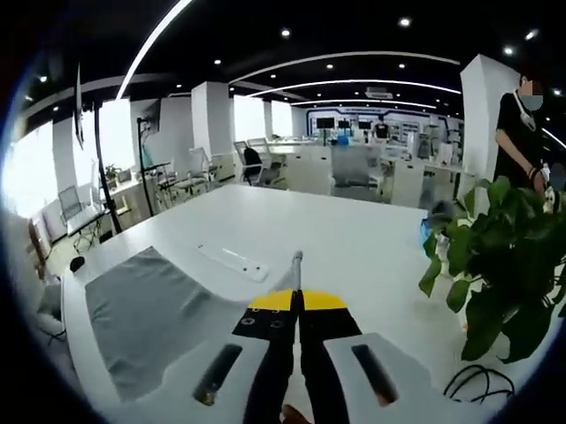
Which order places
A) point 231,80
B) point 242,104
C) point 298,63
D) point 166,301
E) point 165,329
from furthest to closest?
point 242,104
point 231,80
point 298,63
point 166,301
point 165,329

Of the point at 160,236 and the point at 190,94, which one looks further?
the point at 190,94

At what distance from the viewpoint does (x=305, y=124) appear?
586.4cm

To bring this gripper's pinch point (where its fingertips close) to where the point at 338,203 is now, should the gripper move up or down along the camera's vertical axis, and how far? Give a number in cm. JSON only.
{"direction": "up", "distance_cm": 6.9}

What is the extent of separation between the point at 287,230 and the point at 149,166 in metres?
1.83

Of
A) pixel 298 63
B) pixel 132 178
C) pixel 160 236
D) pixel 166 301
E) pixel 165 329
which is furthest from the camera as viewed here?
pixel 298 63

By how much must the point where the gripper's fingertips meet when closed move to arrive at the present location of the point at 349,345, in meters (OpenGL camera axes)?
(0.010, 0.004, 0.075)

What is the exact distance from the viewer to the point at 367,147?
209.6 centimetres

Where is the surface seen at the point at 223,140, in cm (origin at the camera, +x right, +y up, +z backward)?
(-174.0, 165.2, -429.1)

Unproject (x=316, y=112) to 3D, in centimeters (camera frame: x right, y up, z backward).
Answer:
(78.0, 312.7, -566.4)

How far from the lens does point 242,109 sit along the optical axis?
16.994ft

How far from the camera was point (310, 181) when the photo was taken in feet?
8.90

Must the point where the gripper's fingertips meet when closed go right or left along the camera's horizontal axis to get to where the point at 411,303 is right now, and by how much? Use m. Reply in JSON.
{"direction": "right", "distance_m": 0.241}

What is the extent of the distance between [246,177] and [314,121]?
14.290 ft

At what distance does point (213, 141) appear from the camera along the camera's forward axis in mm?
4053

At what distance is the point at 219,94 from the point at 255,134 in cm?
193.5

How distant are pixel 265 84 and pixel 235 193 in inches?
209.84

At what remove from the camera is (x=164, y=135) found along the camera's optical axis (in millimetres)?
3762

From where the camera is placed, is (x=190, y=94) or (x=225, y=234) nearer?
(x=225, y=234)

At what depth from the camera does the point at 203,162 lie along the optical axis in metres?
3.08

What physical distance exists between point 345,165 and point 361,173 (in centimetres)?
21.4

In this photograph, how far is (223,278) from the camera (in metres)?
0.41

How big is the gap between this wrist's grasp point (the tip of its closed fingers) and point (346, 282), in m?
0.31

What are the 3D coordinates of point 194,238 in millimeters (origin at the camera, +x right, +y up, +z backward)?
(-341, -112, -581)

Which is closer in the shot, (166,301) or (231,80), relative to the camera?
(166,301)

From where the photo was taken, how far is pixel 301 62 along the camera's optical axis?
3.27 meters

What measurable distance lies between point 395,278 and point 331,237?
24.5 cm
